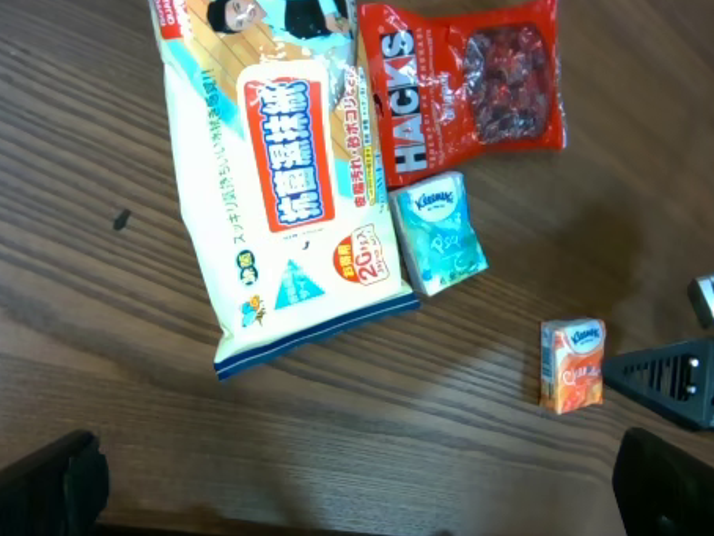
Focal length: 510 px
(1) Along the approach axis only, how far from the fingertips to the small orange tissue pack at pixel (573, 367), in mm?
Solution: 271 millimetres in the pointing direction.
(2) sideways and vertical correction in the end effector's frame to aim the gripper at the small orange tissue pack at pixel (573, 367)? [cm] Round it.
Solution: Shift 17 centimetres to the right and 18 centimetres down.
